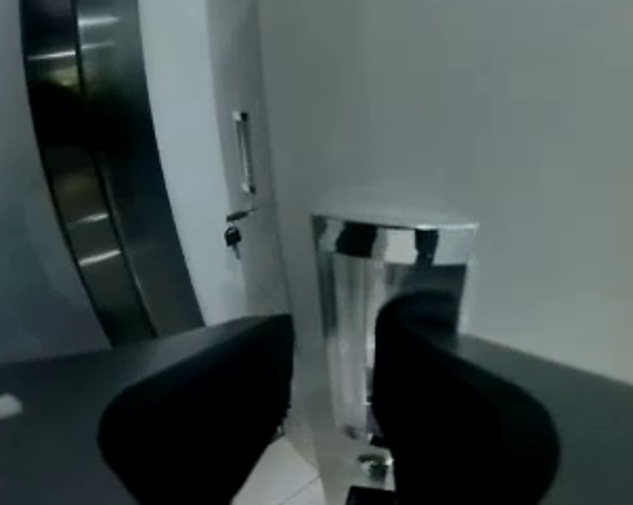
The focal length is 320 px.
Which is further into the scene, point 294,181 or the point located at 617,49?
It would be point 294,181.

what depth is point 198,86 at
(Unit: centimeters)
38.3 cm from the camera.

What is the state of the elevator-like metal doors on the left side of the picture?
The metal doors appear to be shut.

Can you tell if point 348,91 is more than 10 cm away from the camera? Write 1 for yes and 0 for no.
1

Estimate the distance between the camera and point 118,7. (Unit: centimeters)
26.8 cm, roughly.

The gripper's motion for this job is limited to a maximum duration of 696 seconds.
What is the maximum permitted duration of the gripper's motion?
696 seconds

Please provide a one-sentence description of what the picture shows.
Two dark gripper fingers are positioned before a pale wall with a shiny, reflective rectangular fixture, while a white door with a handle and a hanging key, along with dark metallic panels, appears to the left.

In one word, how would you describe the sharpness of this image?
Blurry

